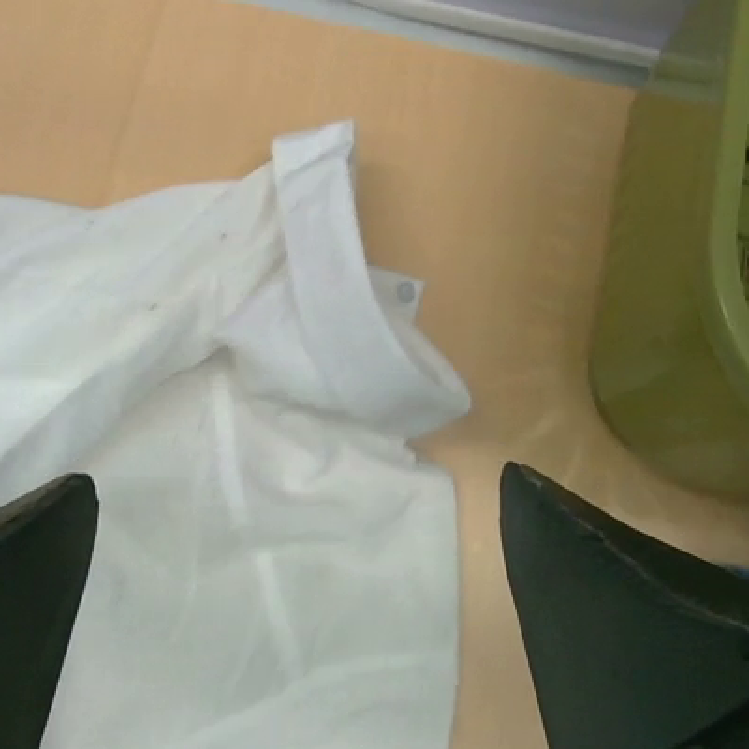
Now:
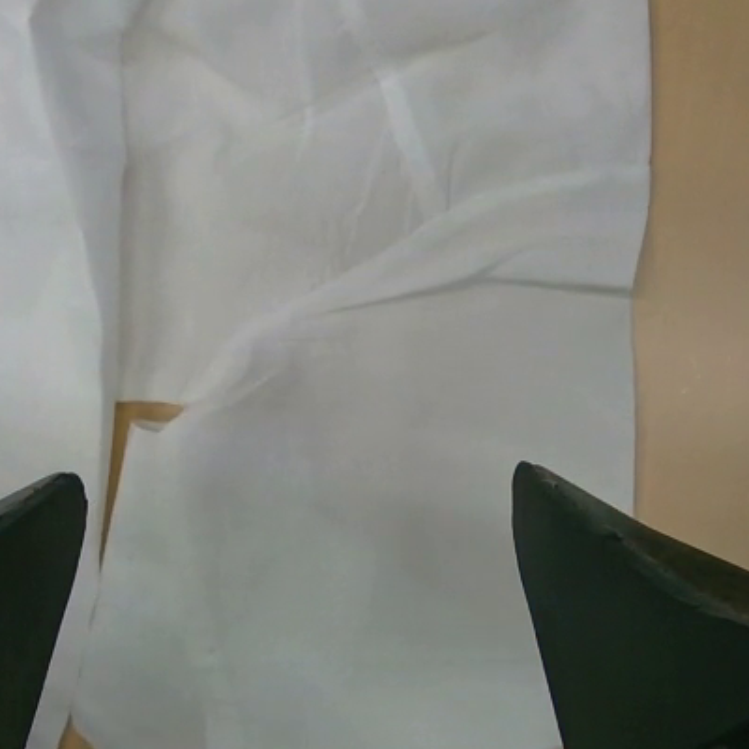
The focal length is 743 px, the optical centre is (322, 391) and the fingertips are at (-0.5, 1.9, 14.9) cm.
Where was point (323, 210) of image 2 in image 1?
[203, 665]
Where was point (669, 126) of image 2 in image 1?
[471, 624]
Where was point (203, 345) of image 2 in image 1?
out of view
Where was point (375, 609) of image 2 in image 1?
out of view
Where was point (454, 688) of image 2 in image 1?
out of view
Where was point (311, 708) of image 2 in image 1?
out of view
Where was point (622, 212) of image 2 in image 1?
[438, 688]
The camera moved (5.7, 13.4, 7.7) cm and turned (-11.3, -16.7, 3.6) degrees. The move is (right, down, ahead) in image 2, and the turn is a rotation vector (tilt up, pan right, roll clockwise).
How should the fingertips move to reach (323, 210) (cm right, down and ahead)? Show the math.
In image 1: (203, 665)
Lens distortion: small
With the camera's turn undone = (203, 665) rotated by (11.3, 16.7, -3.6) degrees = (434, 507)
Shift in y = 507 - 210 = 297 px
Pixels from centre = 507 - 391 = 116 px
Depth = (focal length * move down - pixels from centre * move ahead) / shift = (743 * 13.4 - 116 * 7.7) / 297 = (9956.2 - 893.2) / 297 = 9063 / 297 = 30.5 cm
Right of the camera = (x - centre x) * depth / focal length = (323 - 322) * 30.5 / 743 = 0.0 cm
Down from the camera = (y - centre y) * depth / focal length = (210 - 391) * 30.5 / 743 = -7.4 cm
Offset = (right, down, depth) - fingertips = (0.0, -7.4, 30.5) - (-0.5, 1.9, 14.9) = (0.5, -9.3, 15.6) cm
Would closing now pinch that exact spot? no
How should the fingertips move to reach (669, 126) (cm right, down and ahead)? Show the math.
In image 1: (471, 624)
Lens distortion: small
With the camera's turn undone = (471, 624) rotated by (11.3, 16.7, -3.6) degrees = (717, 469)
Shift in y = 469 - 126 = 343 px
Pixels from centre = 469 - 391 = 78 px
Depth = (focal length * move down - pixels from centre * move ahead) / shift = (743 * 13.4 - 78 * 7.7) / 343 = (9956.2 - 600.6) / 343 = 9355.6 / 343 = 27.3 cm
Right of the camera: about 12.9 cm
Down from the camera: about -9.8 cm
Offset = (right, down, depth) - fingertips = (12.9, -9.8, 27.3) - (-0.5, 1.9, 14.9) = (13.4, -11.7, 12.4) cm
Would closing now pinch that exact spot? no
